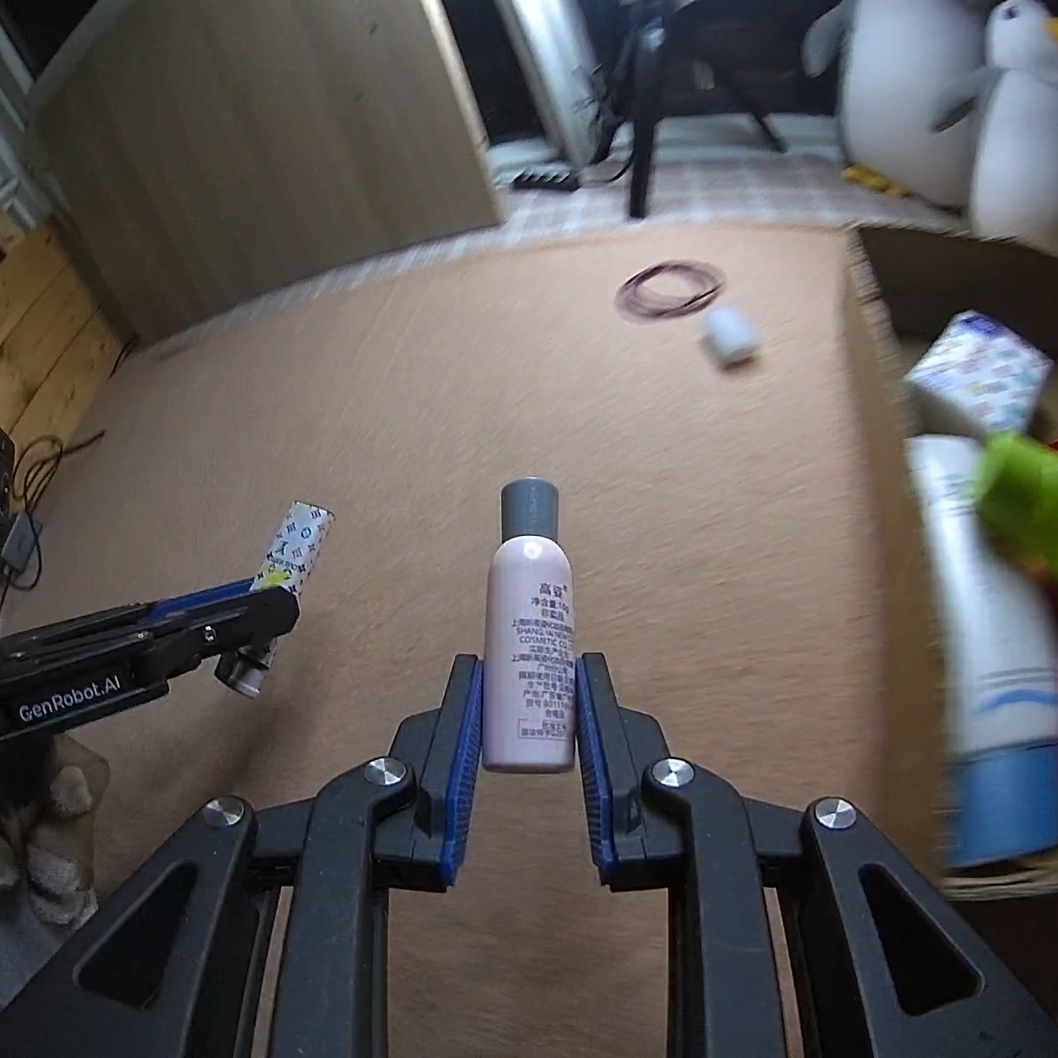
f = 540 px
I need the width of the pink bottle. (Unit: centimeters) 1.9 cm.
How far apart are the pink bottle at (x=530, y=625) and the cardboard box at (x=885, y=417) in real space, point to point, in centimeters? 14.0 cm.
